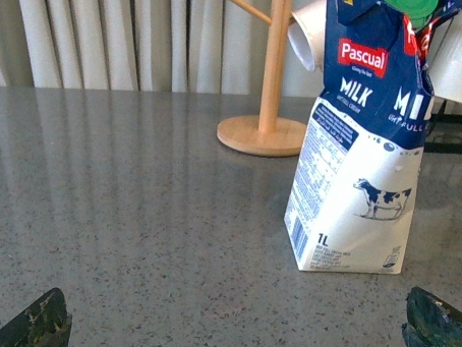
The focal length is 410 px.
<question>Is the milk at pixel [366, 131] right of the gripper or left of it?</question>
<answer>right</answer>
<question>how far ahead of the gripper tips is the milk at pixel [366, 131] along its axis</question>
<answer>15.1 cm</answer>
